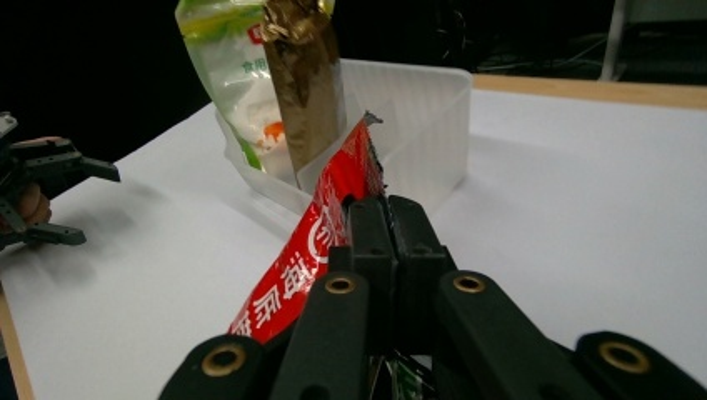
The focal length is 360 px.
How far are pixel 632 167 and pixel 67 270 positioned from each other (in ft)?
1.796

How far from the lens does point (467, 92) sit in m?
0.264

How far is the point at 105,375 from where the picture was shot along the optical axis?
0.895 ft

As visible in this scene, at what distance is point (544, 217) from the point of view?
0.892ft

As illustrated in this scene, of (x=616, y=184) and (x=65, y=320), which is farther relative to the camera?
(x=65, y=320)

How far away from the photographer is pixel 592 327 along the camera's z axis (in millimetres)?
207

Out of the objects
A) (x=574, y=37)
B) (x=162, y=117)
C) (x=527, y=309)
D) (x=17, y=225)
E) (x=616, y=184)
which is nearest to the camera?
(x=527, y=309)

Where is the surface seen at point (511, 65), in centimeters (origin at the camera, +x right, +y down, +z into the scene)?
(79.7, -67.6, 181.8)

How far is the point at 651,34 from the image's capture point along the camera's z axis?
1625mm

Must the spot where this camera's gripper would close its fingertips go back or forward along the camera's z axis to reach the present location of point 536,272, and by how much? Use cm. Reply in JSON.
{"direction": "forward", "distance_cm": 12.9}

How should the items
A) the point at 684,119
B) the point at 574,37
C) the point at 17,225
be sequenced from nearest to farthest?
the point at 684,119 < the point at 17,225 < the point at 574,37

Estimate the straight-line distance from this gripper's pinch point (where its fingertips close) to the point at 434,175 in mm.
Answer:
177

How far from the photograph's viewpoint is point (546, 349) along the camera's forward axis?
5.3 centimetres

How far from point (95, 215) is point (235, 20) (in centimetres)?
31.3

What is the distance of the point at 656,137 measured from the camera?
0.301 meters

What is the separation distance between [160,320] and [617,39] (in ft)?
5.658

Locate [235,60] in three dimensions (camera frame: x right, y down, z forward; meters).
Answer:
(-0.113, -0.134, 0.349)

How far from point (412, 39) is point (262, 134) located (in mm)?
1485

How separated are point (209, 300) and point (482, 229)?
0.230 m

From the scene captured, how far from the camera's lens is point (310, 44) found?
264 mm

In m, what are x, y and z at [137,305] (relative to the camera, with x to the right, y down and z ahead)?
(-0.191, 0.094, 0.320)

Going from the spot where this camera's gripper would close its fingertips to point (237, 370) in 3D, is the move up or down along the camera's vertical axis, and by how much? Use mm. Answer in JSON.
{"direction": "down", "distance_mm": 18}

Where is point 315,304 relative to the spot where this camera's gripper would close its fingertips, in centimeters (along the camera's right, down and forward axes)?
(-1.5, 1.2, -4.9)

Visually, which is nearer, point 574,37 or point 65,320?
point 65,320

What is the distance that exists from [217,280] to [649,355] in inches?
12.27

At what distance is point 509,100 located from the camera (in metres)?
0.401

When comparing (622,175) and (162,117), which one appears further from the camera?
(162,117)
